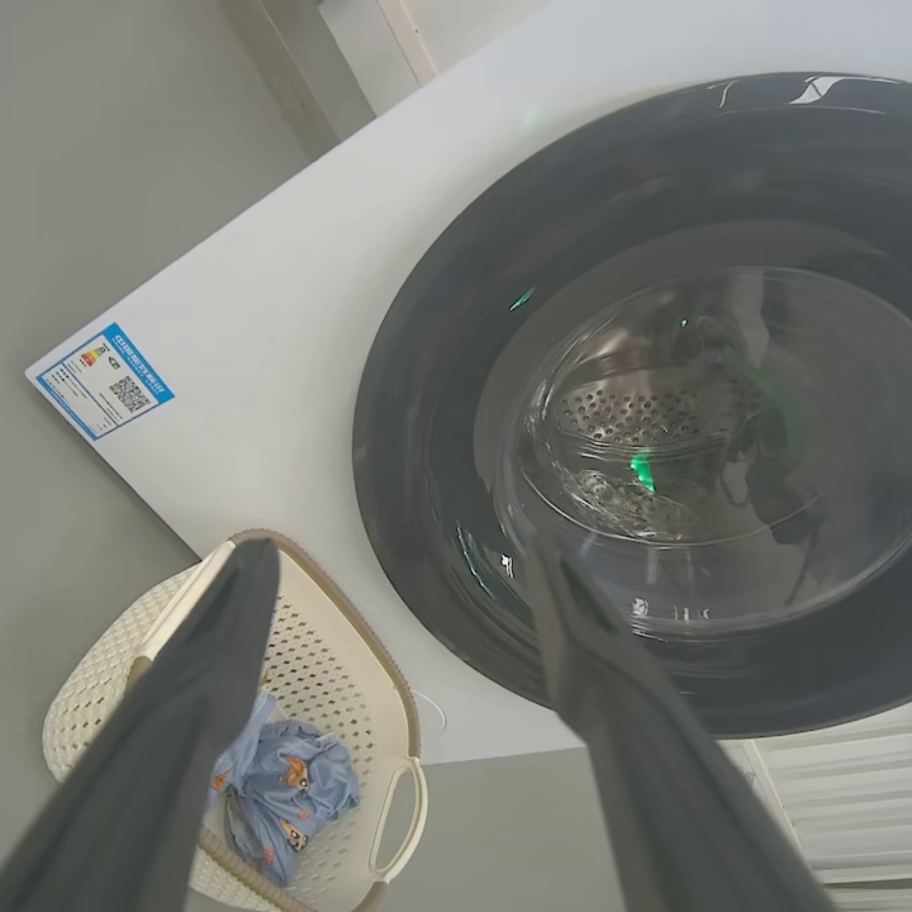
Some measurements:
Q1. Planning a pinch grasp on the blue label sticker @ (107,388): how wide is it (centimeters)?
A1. 6.4 cm

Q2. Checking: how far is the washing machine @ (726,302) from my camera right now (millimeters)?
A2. 376 mm

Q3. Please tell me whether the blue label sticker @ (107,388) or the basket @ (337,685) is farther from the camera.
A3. The basket

